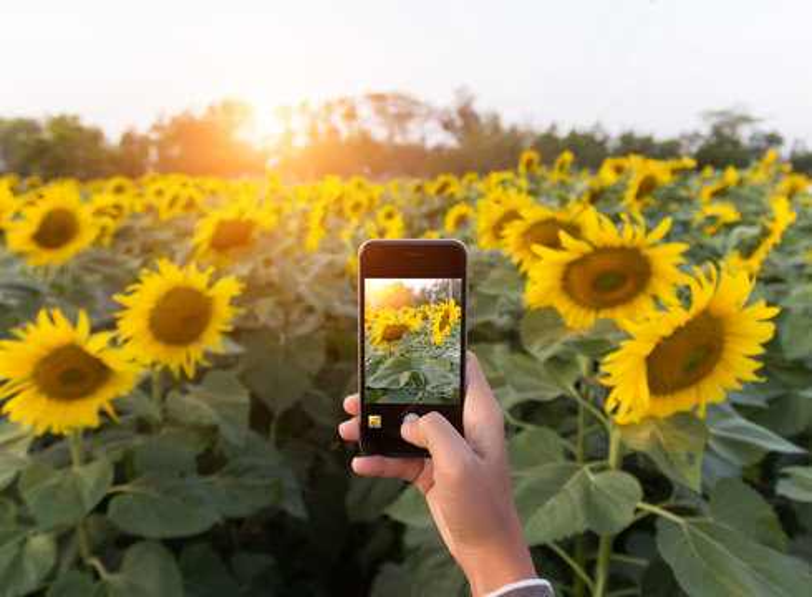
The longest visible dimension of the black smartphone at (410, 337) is 136 mm.
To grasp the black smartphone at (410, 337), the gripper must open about 68 mm.
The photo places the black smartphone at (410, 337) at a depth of 506 mm.
